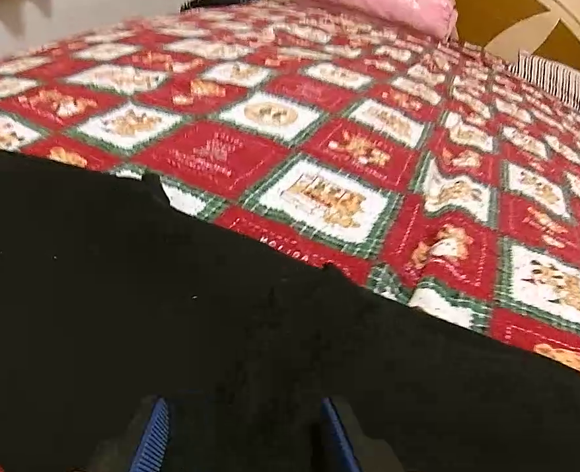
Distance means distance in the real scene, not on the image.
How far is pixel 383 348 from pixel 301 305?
0.037 m

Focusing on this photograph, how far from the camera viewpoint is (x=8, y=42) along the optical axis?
105.8 cm

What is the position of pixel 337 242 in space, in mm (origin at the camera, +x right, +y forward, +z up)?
(24, 207, -3)

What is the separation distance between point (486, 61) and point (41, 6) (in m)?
1.480

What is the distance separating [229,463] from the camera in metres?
0.108

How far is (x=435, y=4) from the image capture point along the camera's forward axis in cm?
111.2

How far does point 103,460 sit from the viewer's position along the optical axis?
0.073m

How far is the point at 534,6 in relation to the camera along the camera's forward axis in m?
1.155

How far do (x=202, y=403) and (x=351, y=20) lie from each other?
119.0 centimetres

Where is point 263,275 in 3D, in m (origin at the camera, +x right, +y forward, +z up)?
(-0.011, 0.175, -0.017)

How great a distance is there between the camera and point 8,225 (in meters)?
0.182

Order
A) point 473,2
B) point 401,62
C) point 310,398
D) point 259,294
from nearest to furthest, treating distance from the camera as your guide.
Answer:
point 310,398 < point 259,294 < point 401,62 < point 473,2

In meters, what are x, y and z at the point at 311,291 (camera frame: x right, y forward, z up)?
(0.009, 0.170, -0.023)

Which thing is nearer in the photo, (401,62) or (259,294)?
(259,294)

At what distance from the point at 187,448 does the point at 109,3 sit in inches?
71.48

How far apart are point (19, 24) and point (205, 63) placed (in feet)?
3.880

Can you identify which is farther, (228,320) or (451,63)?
(451,63)

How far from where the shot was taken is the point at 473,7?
127.4cm

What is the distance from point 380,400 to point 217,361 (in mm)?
60

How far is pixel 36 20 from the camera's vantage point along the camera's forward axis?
1.123m

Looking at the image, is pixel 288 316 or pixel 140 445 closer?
pixel 140 445

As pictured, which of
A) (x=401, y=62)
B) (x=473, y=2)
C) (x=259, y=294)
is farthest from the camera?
(x=473, y=2)

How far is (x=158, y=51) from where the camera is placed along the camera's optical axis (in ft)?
1.540
